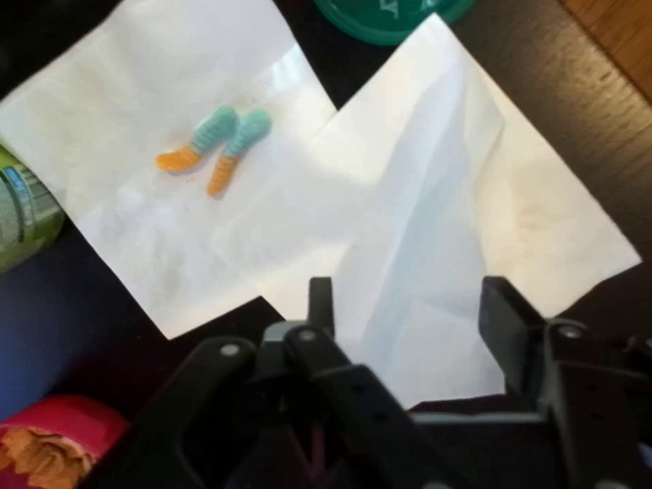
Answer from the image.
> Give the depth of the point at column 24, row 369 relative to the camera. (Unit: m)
0.350 m
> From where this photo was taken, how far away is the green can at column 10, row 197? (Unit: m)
0.253 m
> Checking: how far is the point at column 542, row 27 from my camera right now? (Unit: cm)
23.0 cm
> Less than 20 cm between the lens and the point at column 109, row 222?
Nope
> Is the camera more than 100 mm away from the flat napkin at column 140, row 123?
Yep
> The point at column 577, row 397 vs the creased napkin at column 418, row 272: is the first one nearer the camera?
Yep
